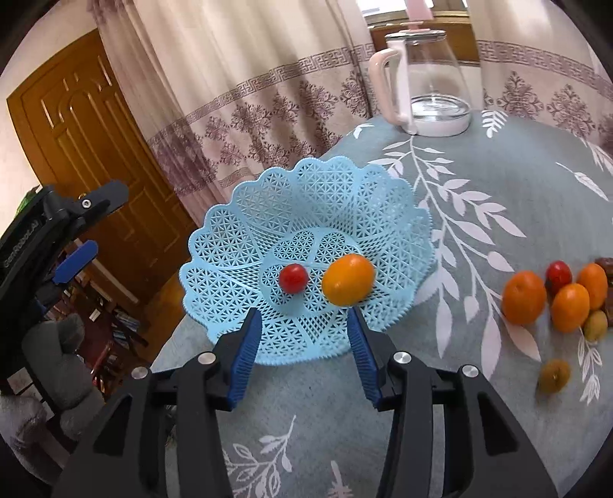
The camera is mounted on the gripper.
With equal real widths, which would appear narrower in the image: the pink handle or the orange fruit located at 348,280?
The pink handle.
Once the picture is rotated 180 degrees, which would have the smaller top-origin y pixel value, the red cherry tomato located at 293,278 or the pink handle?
The red cherry tomato.
